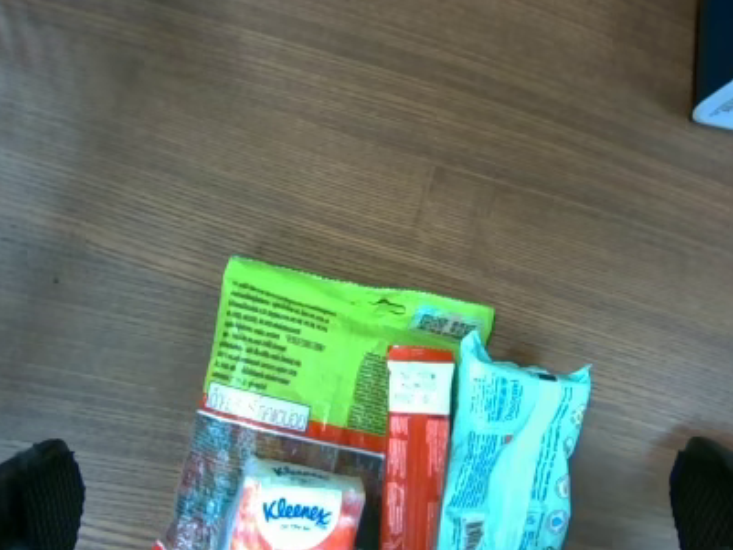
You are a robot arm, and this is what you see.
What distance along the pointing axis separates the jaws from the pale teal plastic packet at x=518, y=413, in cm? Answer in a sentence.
For the fingertips to be even with the pale teal plastic packet at x=518, y=413, the arm must advance 15.7 centimetres.
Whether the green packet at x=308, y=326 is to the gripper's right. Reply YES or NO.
NO
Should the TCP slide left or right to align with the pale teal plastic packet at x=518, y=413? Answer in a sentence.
The side of the gripper that the pale teal plastic packet at x=518, y=413 is on is the right.
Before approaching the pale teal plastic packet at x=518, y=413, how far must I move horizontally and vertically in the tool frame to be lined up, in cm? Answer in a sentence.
The sideways and vertical offset from the gripper's axis to the pale teal plastic packet at x=518, y=413 is 6.8 centimetres to the right and 12.1 centimetres down.
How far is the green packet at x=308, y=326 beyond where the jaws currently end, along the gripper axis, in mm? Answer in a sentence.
The fingertips would come level with the green packet at x=308, y=326 after a forward move of 173 millimetres.
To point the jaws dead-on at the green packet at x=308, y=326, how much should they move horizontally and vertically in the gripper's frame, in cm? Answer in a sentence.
To center the green packet at x=308, y=326 on the tool axis, the gripper moves 3.4 centimetres to the left and 8.1 centimetres down.
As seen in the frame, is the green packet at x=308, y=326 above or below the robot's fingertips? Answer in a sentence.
In the frame, the green packet at x=308, y=326 is above the robot's fingertips.
